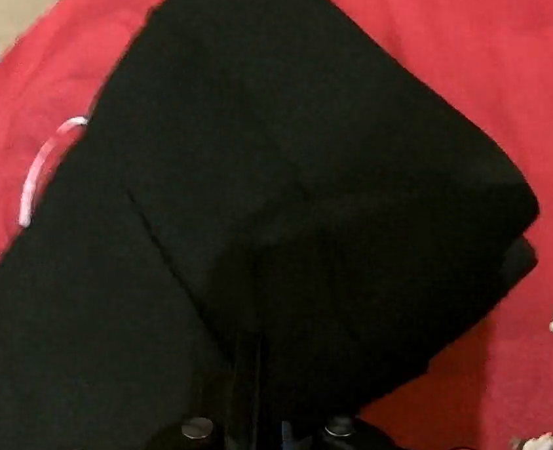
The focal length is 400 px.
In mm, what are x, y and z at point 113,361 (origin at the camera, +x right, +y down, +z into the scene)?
(-74, 61, 166)

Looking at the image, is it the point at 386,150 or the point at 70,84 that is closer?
the point at 386,150

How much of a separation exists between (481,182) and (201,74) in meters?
0.115

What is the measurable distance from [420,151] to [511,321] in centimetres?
6.2

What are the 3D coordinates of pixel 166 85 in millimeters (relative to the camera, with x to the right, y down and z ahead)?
(-47, -61, 164)

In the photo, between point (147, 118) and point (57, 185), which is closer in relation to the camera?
point (147, 118)

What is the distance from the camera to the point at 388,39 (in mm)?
139

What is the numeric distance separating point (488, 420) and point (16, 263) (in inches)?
10.07

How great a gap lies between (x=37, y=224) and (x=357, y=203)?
0.594 feet

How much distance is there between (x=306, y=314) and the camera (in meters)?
0.127

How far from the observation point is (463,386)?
0.115m

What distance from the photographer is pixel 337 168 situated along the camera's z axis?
13.0cm

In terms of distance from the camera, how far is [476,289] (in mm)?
110

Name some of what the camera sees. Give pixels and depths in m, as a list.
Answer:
- pants (266, 147): 0.142 m

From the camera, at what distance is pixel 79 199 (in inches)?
7.24

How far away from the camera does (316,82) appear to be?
0.450 ft

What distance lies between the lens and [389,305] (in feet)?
0.383

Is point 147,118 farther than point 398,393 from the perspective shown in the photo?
Yes
